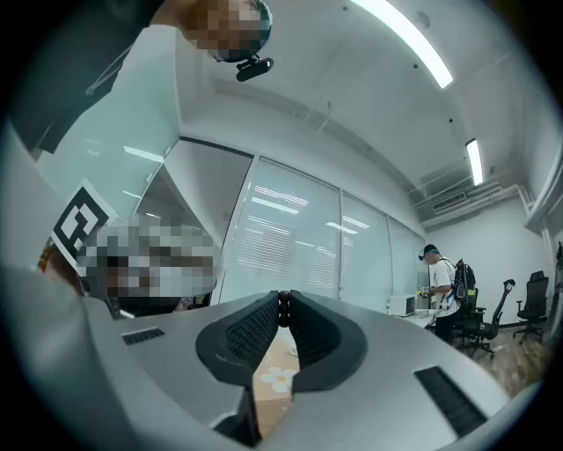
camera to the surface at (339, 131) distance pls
1888 millimetres
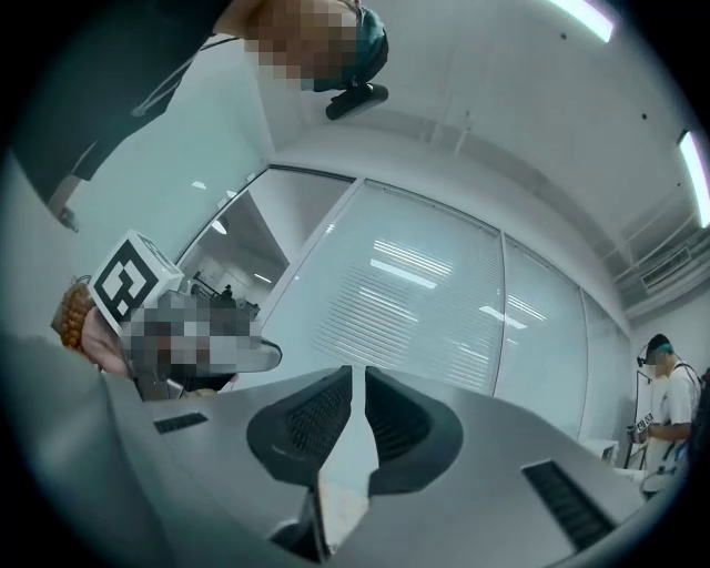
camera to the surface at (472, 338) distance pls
680 millimetres
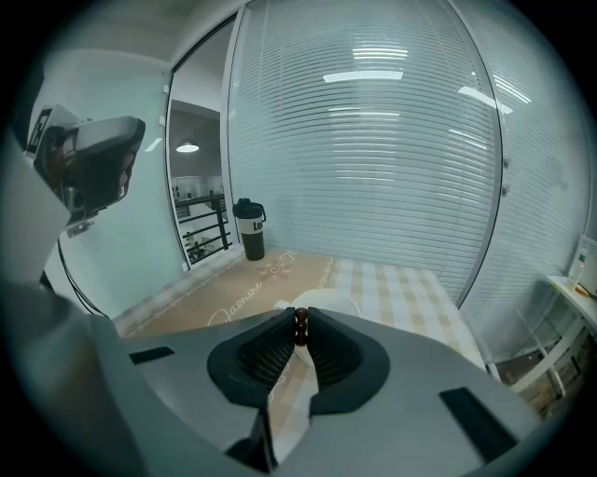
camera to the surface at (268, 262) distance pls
475 millimetres
